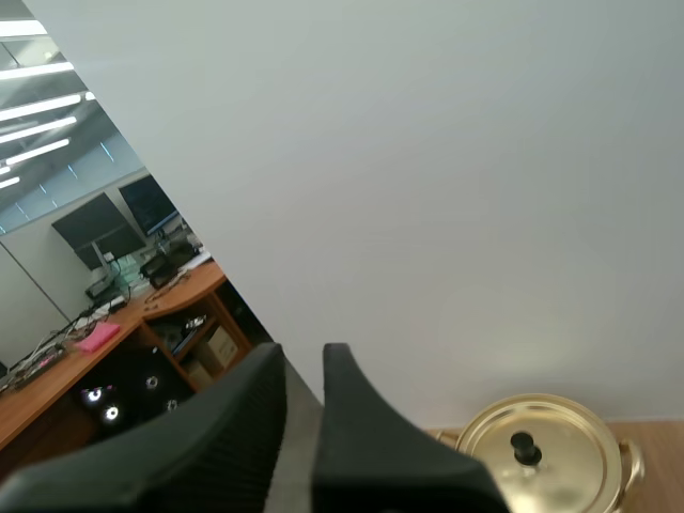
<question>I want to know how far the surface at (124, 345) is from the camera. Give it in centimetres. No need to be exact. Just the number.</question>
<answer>210</answer>
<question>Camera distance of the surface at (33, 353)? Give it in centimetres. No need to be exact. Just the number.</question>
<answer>232</answer>
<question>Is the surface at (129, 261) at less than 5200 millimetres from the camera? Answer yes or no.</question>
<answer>yes</answer>
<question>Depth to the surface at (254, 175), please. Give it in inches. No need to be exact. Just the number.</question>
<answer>19</answer>
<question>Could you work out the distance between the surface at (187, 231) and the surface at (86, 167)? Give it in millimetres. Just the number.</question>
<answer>907</answer>
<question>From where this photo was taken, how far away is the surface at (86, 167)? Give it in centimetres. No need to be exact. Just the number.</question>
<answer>314</answer>
